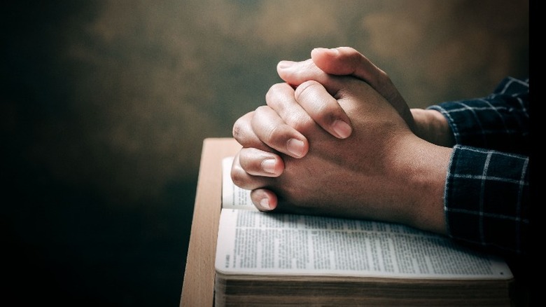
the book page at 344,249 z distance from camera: 48 cm
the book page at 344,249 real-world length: 19 cm
